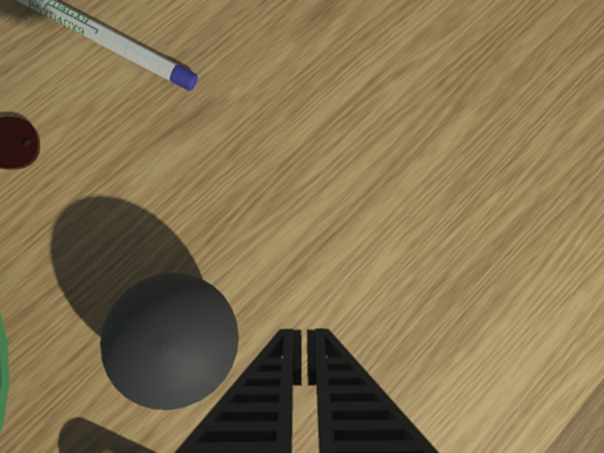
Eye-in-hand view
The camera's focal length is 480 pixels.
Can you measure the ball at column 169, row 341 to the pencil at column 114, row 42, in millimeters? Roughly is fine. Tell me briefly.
About 147 millimeters, straight-line.

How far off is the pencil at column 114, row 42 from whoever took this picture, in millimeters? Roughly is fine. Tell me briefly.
The pencil at column 114, row 42 sits about 229 millimeters away.

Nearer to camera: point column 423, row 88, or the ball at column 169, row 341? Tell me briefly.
Pretty sure it's the ball at column 169, row 341.

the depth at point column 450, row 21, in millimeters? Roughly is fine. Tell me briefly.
274 millimeters.

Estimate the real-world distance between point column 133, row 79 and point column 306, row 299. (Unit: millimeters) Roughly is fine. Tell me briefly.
roughly 141 millimeters

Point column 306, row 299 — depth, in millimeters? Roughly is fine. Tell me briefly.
The depth is 244 millimeters.

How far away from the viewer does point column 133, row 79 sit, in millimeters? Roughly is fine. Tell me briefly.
The camera is 238 millimeters from point column 133, row 79.

